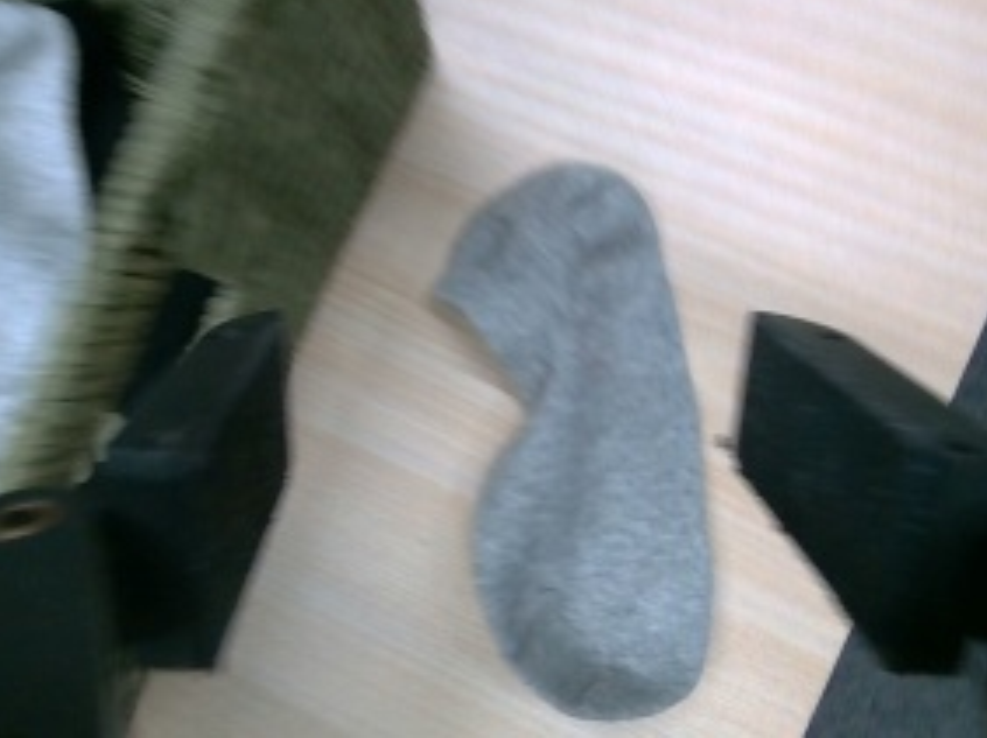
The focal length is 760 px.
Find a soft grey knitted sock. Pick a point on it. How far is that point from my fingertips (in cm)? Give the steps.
Where the fingertips would meet: at (506, 362), depth ≈ 11.2 cm
Soft grey knitted sock: at (589, 526), depth ≈ 22.5 cm
Ahead = object depth - fingertip depth = 22.5 - 11.2 = 11.3 cm
Right of the fingertips ≈ 3.3 cm
Down from the fingertips ≈ 5.5 cm
Total distance = √(ahead² + right² + down²) = √(11.3² + 3.3² + 5.5²) = 13.0 cm
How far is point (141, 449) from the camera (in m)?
0.068
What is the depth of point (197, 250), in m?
0.140
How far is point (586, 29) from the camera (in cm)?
23.1
